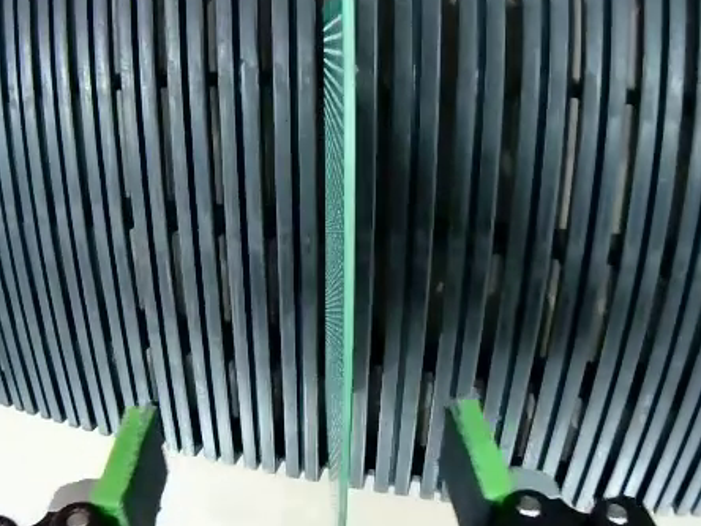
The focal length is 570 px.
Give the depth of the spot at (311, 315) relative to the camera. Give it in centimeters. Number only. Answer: 16.8
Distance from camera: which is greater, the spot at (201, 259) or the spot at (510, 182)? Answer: spot at (201, 259)
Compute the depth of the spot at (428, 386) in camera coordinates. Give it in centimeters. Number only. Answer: 17.2
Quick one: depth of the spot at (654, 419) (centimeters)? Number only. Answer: 15.6
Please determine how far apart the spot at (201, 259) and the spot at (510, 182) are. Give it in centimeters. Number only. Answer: 9.3
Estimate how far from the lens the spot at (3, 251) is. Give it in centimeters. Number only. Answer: 18.4
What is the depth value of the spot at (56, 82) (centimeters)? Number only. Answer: 16.0
